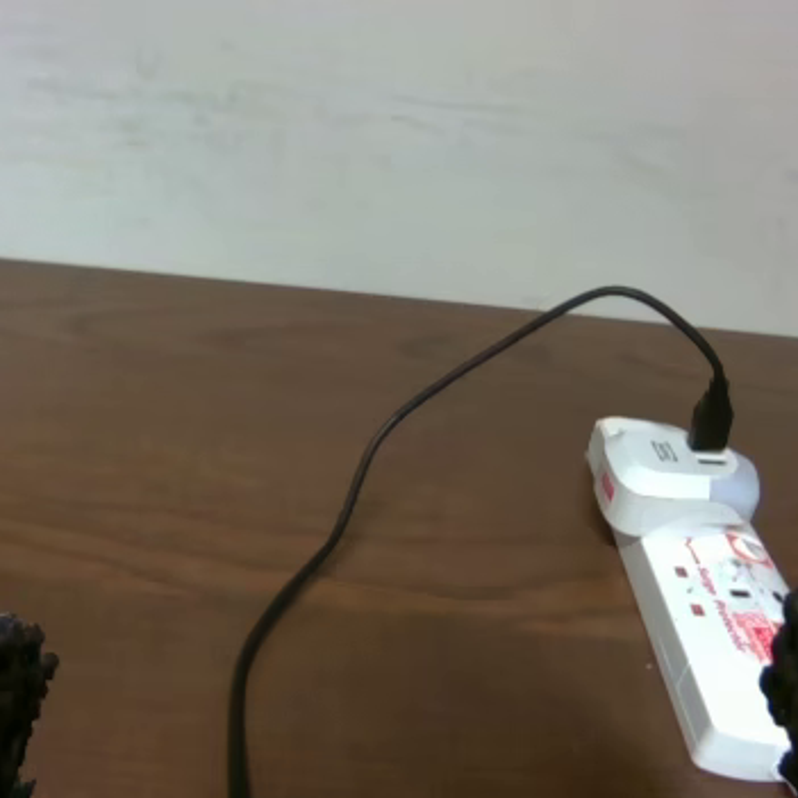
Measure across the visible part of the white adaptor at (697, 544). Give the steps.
Real size ≈ 15.2 cm
Endpoints: (653, 422), (777, 762)
Apparent size = √((777 - 653)² + (762 - 422)²) = 362 px
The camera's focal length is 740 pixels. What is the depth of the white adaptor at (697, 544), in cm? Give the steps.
Distance from the camera = focal length · real size / apparent size = 740 · 15.2 / 362 = 31.1 cm
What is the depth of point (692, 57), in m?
0.52
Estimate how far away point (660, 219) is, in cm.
58.0
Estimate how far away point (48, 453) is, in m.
0.39
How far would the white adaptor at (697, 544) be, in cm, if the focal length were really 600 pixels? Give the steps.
Distance from the camera = focal length · real size / apparent size = 600 · 15.2 / 362 = 25.2 cm
